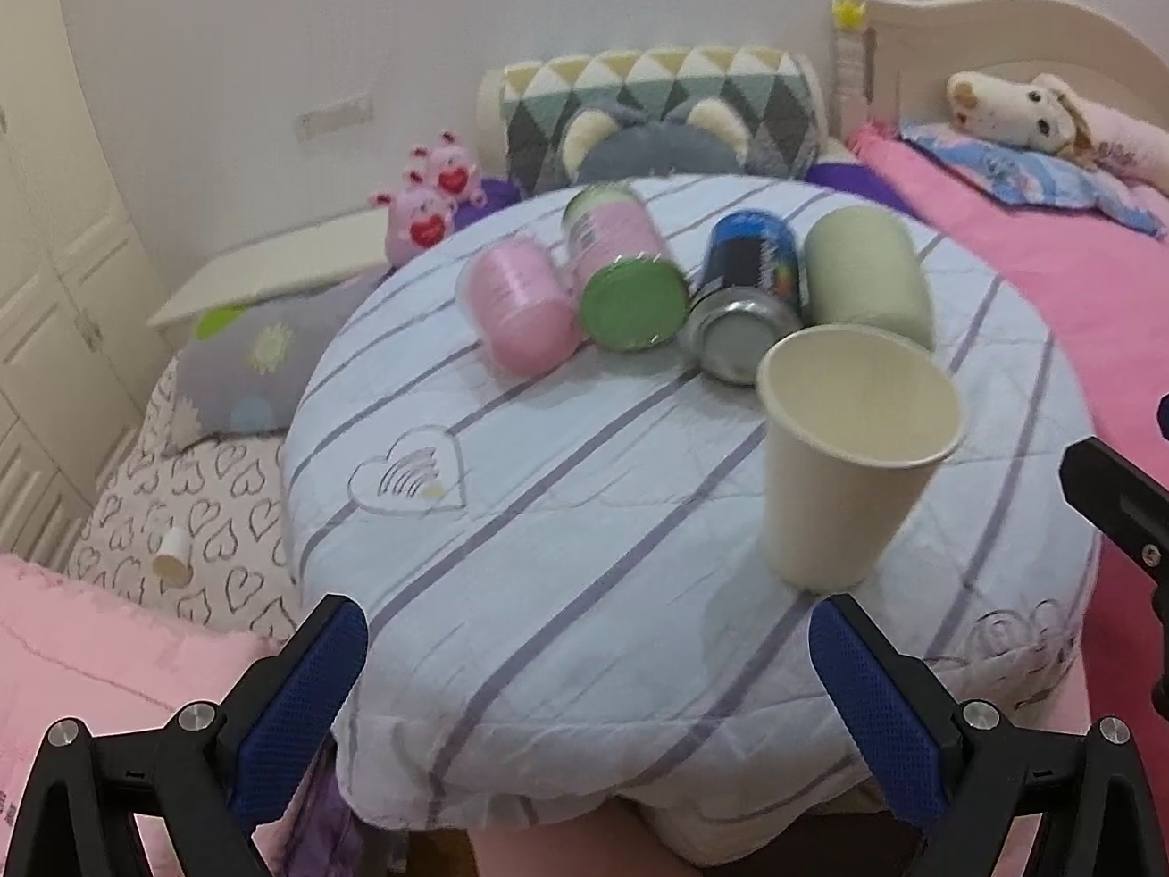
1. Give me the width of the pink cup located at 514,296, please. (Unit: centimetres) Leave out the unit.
5.5
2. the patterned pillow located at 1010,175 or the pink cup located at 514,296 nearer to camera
pink cup
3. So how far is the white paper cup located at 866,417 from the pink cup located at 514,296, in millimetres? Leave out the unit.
194
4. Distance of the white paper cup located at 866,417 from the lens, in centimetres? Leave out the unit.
18.9
